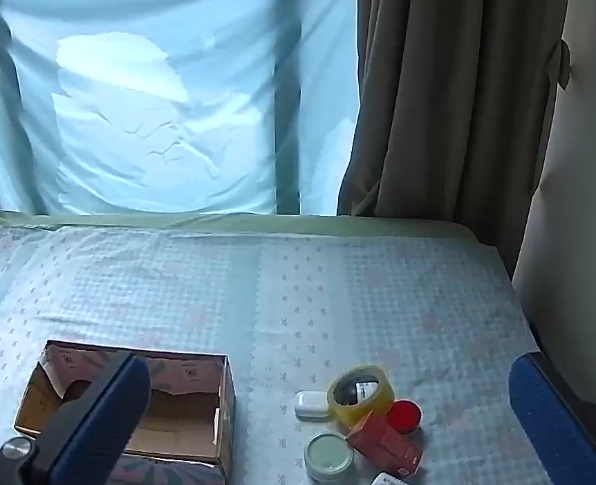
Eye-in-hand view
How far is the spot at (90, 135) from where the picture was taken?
120.8 cm
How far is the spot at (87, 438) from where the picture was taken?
7.8 cm
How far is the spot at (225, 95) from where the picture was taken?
112.3 cm
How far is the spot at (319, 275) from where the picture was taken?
87.4 cm
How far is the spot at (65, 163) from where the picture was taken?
125.9 cm
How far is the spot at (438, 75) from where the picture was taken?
84.0 cm
